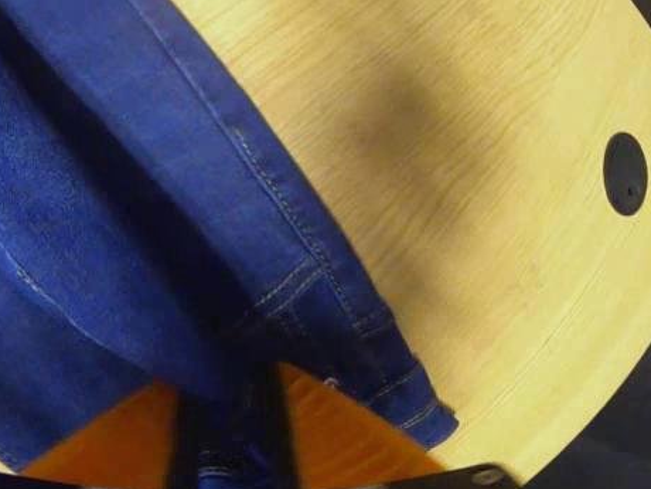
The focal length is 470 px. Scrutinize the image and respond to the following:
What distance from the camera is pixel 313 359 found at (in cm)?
15.7

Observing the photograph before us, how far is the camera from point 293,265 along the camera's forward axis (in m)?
0.15

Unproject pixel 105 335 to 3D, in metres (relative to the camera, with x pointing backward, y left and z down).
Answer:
(-0.121, 0.063, 0.033)

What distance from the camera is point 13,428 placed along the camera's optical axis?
120 millimetres

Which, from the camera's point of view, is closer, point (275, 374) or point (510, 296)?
point (275, 374)

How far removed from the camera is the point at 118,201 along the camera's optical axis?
12.8cm

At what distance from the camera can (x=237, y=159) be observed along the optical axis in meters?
0.14

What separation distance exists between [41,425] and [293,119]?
0.491 ft

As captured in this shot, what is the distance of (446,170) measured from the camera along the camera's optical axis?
0.549ft

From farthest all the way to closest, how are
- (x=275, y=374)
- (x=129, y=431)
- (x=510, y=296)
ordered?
(x=510, y=296), (x=275, y=374), (x=129, y=431)

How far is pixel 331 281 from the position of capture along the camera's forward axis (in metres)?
0.15

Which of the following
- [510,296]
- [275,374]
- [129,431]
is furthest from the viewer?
[510,296]

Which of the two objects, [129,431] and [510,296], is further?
[510,296]

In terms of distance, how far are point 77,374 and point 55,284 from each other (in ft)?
0.13

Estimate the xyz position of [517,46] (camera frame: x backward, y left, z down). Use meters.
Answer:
(-0.175, -0.092, -0.095)

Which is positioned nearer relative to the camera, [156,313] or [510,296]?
[156,313]

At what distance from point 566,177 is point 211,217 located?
0.16 meters

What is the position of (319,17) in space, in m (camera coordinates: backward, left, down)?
(-0.143, -0.001, -0.090)

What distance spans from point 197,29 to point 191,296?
0.330ft

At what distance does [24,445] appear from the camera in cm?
12.1

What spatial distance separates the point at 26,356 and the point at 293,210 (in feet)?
0.35

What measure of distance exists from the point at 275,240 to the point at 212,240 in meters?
0.02

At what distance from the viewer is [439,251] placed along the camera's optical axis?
0.558 ft
